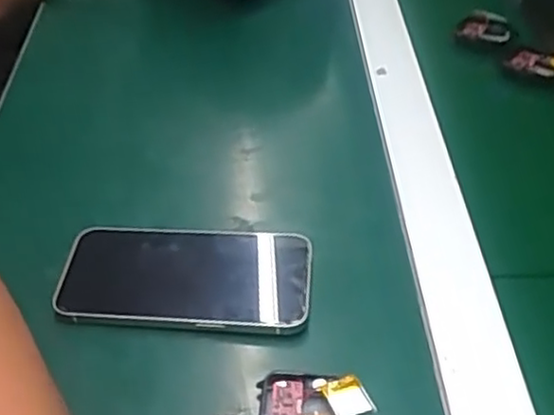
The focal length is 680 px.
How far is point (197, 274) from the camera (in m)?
0.385
